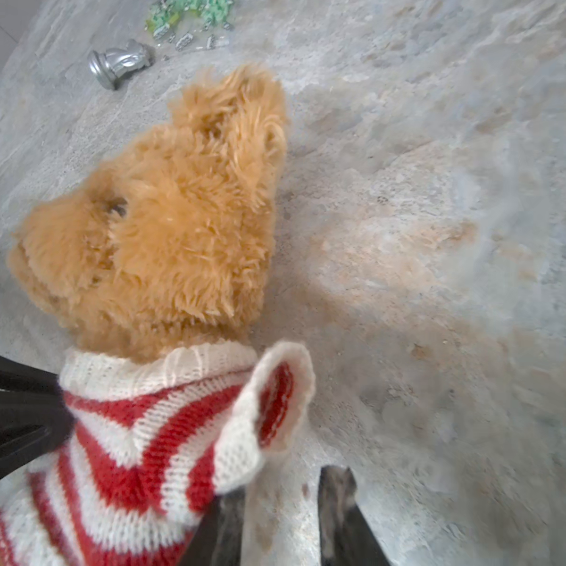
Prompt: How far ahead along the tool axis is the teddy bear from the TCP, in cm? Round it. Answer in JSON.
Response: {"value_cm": 6}

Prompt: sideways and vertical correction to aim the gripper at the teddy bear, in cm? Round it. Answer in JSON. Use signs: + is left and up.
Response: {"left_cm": 5, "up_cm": 5}

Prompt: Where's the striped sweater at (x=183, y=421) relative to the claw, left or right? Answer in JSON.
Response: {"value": "left"}

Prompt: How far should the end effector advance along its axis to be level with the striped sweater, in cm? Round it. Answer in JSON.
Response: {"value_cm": 1}

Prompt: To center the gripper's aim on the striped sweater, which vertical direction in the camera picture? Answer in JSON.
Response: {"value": "up"}

